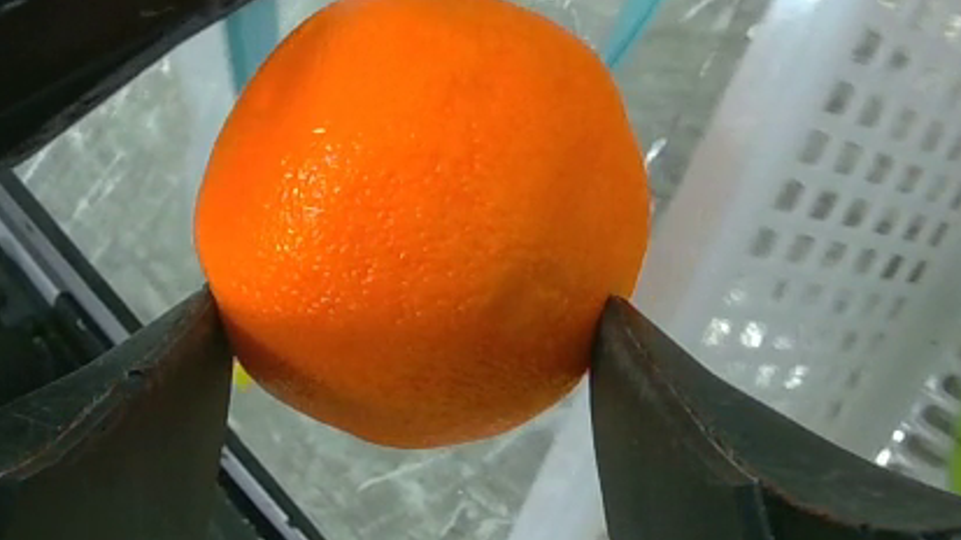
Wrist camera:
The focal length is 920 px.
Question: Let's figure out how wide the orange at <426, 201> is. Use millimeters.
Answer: 61 millimeters

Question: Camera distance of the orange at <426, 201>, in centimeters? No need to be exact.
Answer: 12 centimeters

